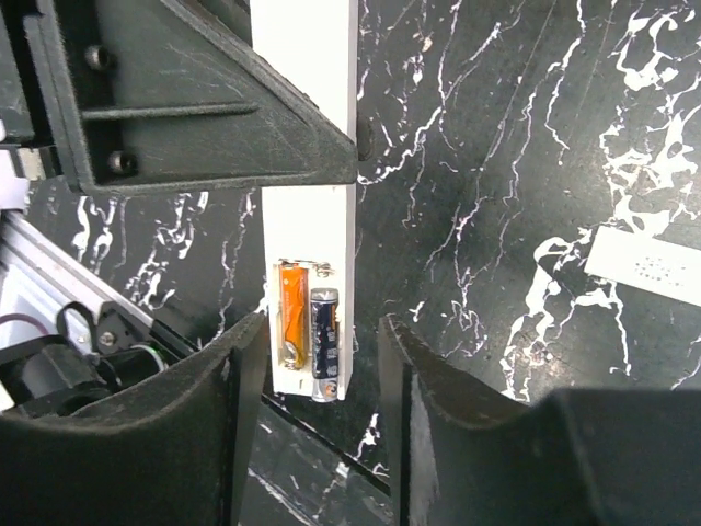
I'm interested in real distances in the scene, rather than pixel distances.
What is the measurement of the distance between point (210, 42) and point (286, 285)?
8.0 cm

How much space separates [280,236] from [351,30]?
68mm

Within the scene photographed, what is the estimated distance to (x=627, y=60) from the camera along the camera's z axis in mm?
272

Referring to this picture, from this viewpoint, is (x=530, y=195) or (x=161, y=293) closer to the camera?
(x=530, y=195)

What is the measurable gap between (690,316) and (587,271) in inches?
2.25

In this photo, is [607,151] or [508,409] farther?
[607,151]

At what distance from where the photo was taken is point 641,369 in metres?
0.28

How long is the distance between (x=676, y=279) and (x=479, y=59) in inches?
7.02

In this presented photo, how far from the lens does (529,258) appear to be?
0.30 meters

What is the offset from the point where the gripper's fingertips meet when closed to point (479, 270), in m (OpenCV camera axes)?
(0.095, -0.014, 0.168)

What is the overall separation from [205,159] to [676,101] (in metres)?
0.26

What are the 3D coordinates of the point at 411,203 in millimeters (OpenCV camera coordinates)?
(43, -42, 338)

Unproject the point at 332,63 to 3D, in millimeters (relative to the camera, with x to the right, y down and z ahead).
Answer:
(-5, -58, 139)

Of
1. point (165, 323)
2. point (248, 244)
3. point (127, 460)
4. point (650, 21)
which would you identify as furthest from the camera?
point (165, 323)

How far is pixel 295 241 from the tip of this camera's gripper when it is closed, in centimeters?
3.1

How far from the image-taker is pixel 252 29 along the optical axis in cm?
14.0

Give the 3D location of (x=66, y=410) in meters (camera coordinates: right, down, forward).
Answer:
(-0.212, 0.110, 0.348)

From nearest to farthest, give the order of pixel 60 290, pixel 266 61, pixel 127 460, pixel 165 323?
pixel 127 460
pixel 266 61
pixel 165 323
pixel 60 290

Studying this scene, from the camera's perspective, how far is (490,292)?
315 millimetres

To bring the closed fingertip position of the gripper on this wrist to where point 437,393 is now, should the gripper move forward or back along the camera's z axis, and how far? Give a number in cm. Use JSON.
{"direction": "back", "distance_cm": 6.6}

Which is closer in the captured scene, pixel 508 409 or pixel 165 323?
pixel 508 409

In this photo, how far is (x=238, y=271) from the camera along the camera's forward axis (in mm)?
417

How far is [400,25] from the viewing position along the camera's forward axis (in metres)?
0.34

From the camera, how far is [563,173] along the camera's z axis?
0.952 ft

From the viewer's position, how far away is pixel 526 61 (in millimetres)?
297

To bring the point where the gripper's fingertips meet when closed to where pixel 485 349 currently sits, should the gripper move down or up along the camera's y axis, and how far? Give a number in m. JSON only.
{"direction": "down", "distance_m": 0.038}

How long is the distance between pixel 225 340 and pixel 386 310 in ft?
0.79
